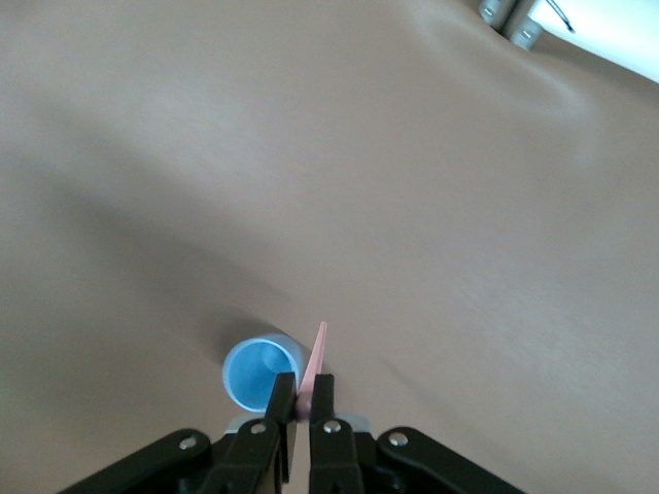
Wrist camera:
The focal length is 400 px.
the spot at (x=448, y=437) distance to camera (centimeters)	49.6
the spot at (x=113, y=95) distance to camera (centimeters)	56.3
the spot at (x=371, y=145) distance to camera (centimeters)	52.2
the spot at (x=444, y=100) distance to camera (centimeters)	51.5
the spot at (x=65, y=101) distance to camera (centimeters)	56.9
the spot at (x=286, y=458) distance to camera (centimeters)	12.8
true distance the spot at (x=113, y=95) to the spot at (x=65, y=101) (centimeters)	7.4
